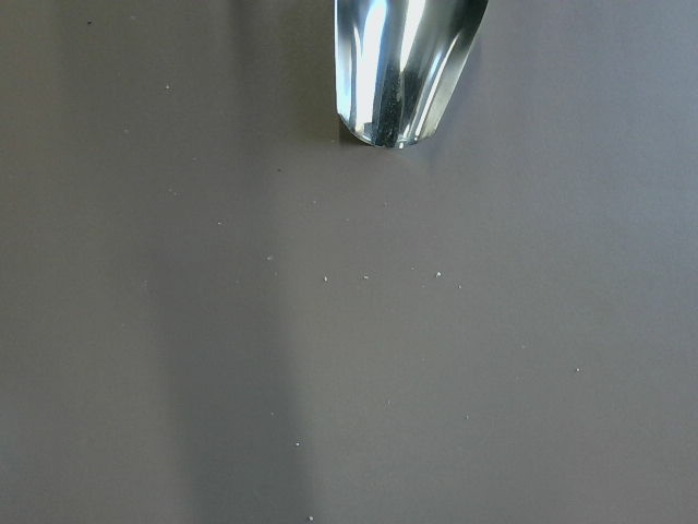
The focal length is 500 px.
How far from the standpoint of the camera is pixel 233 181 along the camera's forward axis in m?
0.36

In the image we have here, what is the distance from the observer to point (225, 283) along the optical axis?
36.1 centimetres

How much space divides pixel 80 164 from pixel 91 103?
0.04 meters

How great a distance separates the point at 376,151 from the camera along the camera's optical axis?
0.36 meters

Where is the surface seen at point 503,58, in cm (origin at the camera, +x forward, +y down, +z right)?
(35.2, -14.1, 10.7)

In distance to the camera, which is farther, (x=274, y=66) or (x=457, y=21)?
(x=274, y=66)

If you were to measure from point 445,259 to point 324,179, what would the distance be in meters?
0.10

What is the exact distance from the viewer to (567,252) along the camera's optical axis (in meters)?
0.36

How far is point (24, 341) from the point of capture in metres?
0.36

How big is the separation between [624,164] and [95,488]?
447 millimetres

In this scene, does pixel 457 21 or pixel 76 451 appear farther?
pixel 76 451

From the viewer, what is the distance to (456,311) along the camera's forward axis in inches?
14.22

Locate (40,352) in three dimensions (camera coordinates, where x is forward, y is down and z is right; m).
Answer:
(0.364, 0.066, -0.224)

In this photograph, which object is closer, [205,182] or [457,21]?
[457,21]

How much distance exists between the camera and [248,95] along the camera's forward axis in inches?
13.95

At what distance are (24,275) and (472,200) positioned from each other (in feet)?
1.07

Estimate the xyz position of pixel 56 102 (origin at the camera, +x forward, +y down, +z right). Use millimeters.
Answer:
(355, -112, -208)

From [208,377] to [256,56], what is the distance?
0.23 m

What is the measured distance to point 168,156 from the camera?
1.170 feet

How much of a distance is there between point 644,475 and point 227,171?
0.37m

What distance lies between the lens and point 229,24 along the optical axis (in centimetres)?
35.2
